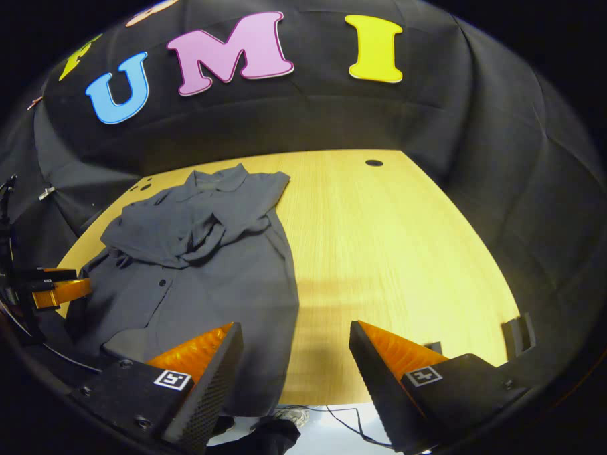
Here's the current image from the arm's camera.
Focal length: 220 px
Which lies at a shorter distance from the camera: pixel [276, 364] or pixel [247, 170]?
pixel [276, 364]

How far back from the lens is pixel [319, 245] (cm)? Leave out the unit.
32.6

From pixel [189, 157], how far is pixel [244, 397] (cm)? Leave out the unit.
83.2

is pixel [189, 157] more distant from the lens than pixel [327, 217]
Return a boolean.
true

